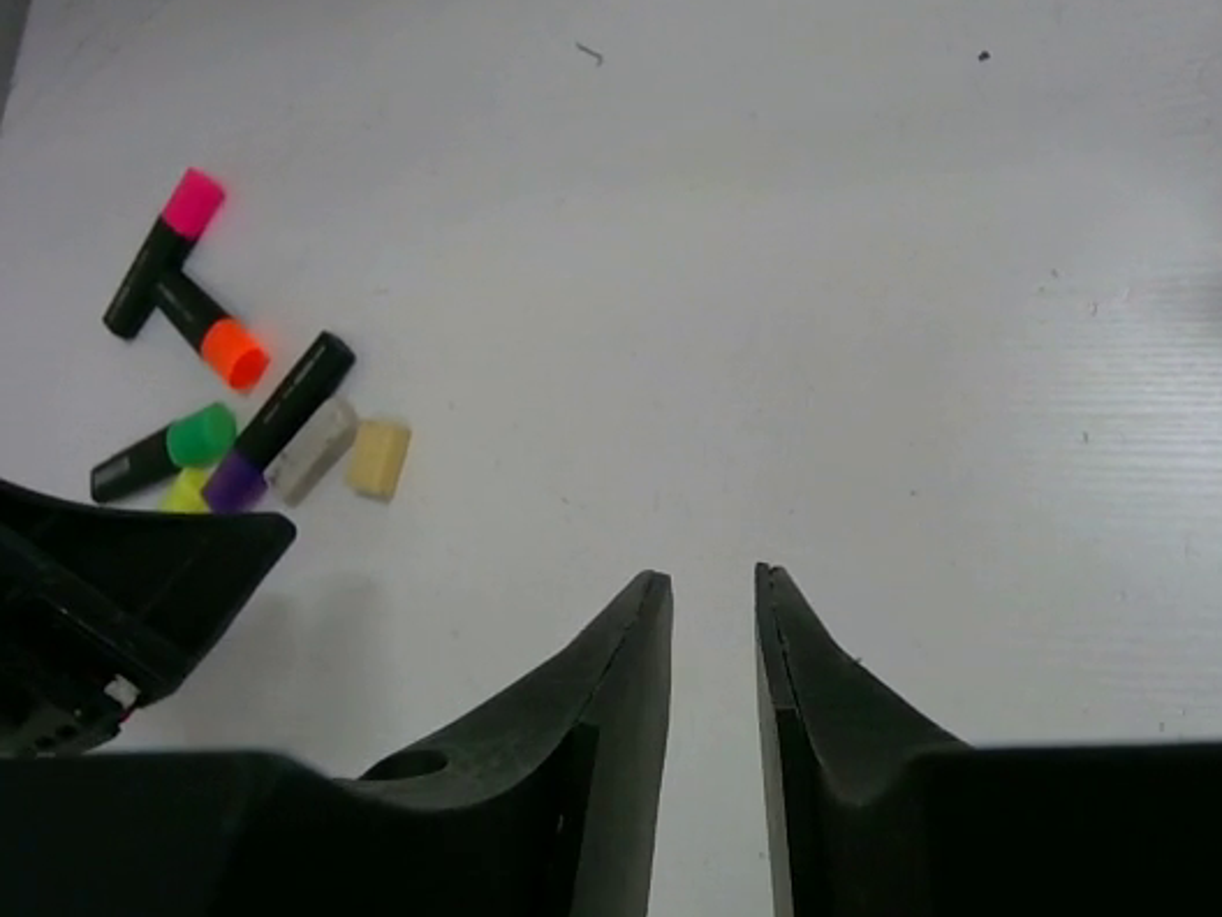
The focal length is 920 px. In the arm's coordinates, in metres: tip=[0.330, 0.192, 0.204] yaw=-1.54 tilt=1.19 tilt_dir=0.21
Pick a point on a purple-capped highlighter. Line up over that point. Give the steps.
Purple-capped highlighter: at (239, 485)
Where the gripper would land: (956, 658)
Gap right in the image ~ -0.337 m
Gap up in the image ~ 0.094 m
Image right, in the arm's axes = (cos(yaw), sin(yaw)) = (cos(-1.54), sin(-1.54)) = (0.031, -1.000)
Image up, in the arm's axes = (-sin(yaw), cos(yaw)) = (1.000, 0.031)
Move = gap right * image right + gap up * image up = -0.337 * (0.031, -1.000) + 0.094 * (1.000, 0.031) = (0.084, 0.340) m
New position = tip + move = (0.330, 0.192) + (0.084, 0.340) = (0.414, 0.532) m
Distance to move = sqrt(0.084**2 + 0.340**2) = 0.350 m
Already lined up (within 0.02 m)? 0.350 >= 0.02, so no
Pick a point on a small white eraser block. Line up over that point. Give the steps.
Small white eraser block: at (327, 438)
Where the gripper would land: (956, 658)
Gap right in the image ~ -0.282 m
Gap up in the image ~ 0.111 m
Image right, in the arm's axes = (cos(yaw), sin(yaw)) = (cos(-1.54), sin(-1.54)) = (0.031, -1.000)
Image up, in the arm's axes = (-sin(yaw), cos(yaw)) = (1.000, 0.031)
Move = gap right * image right + gap up * image up = -0.282 * (0.031, -1.000) + 0.111 * (1.000, 0.031) = (0.102, 0.285) m
New position = tip + move = (0.330, 0.192) + (0.102, 0.285) = (0.432, 0.477) m
Distance to move = sqrt(0.102**2 + 0.285**2) = 0.303 m
Already lined up (within 0.02 m)? 0.303 >= 0.02, so no
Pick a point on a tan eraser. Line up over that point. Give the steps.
Tan eraser: at (383, 441)
Where the gripper would land: (956, 658)
Gap right in the image ~ -0.247 m
Gap up in the image ~ 0.105 m
Image right, in the arm's axes = (cos(yaw), sin(yaw)) = (cos(-1.54), sin(-1.54)) = (0.031, -1.000)
Image up, in the arm's axes = (-sin(yaw), cos(yaw)) = (1.000, 0.031)
Move = gap right * image right + gap up * image up = -0.247 * (0.031, -1.000) + 0.105 * (1.000, 0.031) = (0.097, 0.250) m
New position = tip + move = (0.330, 0.192) + (0.097, 0.250) = (0.427, 0.442) m
Distance to move = sqrt(0.097**2 + 0.250**2) = 0.268 m
Already lined up (within 0.02 m)? 0.268 >= 0.02, so no
